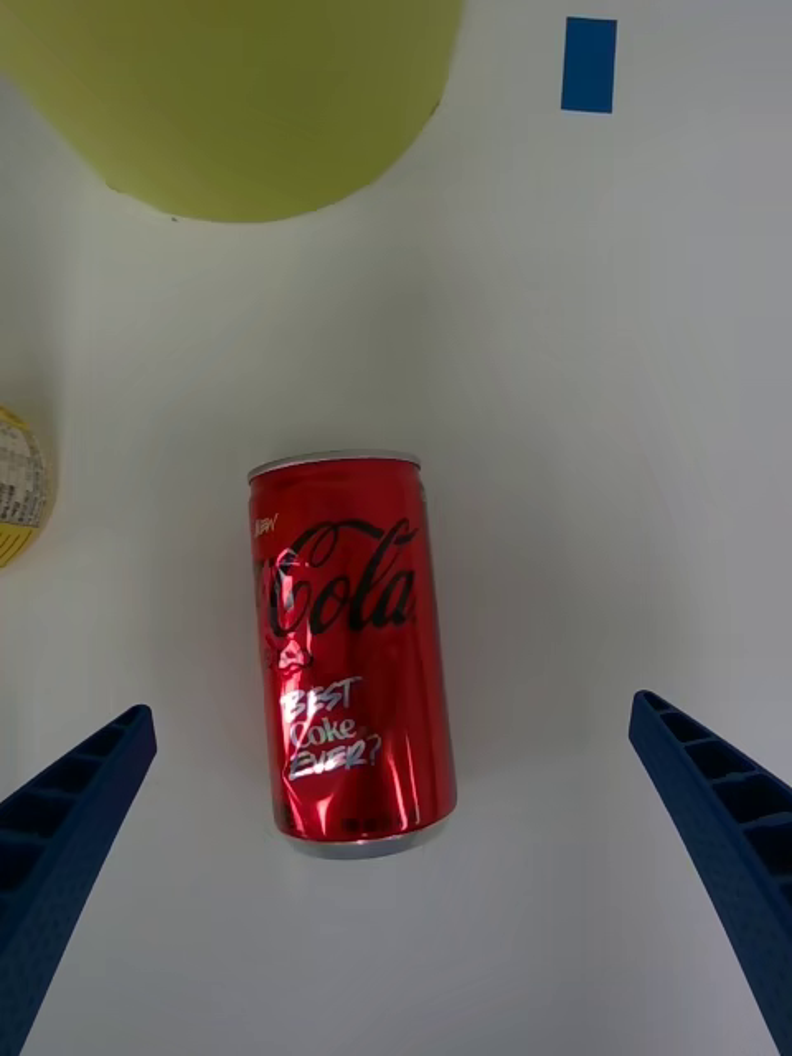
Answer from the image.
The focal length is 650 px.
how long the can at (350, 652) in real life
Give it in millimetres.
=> About 99 mm.
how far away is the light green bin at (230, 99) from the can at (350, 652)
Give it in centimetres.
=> About 14.8 cm.
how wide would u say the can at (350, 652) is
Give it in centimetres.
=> About 5.0 cm.
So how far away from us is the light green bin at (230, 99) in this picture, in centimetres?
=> About 16.9 cm.
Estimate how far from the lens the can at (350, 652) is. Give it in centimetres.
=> About 16.4 cm.
